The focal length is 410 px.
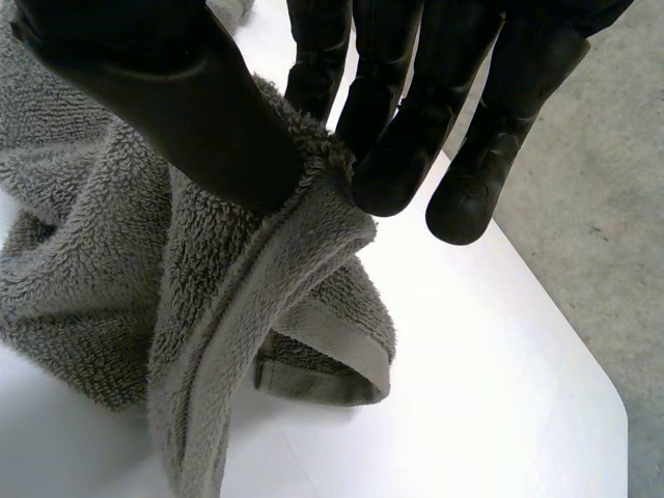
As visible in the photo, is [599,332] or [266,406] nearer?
[266,406]

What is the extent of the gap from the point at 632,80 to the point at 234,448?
627mm

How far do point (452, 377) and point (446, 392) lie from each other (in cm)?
2.0

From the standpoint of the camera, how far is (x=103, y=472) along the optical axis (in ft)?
0.528

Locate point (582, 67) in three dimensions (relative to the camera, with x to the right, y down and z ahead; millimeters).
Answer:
(345, -241, 549)

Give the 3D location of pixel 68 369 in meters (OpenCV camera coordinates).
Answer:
(-0.109, 0.052, 0.170)

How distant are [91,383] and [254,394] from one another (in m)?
0.079

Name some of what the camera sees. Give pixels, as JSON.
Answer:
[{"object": "towel", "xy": [260, 301]}]

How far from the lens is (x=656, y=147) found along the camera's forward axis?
0.522m

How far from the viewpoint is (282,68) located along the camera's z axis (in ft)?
1.478

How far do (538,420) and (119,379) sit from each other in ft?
1.262

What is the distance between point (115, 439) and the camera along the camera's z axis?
17.0 cm

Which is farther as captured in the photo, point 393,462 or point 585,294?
point 585,294

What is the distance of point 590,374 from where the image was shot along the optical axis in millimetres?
565

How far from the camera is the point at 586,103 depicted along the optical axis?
21.86 inches

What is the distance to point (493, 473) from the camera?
1.012 feet

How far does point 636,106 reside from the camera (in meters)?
0.524

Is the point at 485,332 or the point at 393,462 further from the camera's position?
the point at 485,332
